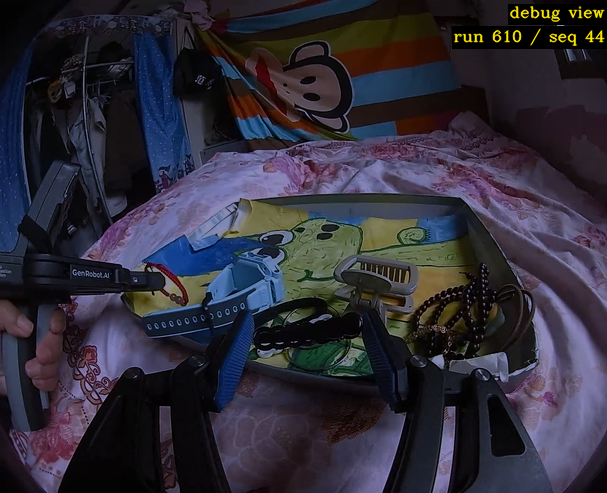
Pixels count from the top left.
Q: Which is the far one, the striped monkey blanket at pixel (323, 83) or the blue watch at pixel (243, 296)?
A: striped monkey blanket
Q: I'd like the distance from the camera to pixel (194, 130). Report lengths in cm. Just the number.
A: 122.3
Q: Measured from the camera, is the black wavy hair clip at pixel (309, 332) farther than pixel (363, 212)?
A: no
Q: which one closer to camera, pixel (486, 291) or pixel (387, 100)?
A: pixel (486, 291)
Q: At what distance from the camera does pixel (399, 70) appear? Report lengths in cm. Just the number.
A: 102.1
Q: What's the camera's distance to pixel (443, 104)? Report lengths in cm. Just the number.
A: 102.3
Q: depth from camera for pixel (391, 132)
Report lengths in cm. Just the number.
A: 125.5
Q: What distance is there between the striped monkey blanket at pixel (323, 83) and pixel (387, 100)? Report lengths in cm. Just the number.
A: 42.0
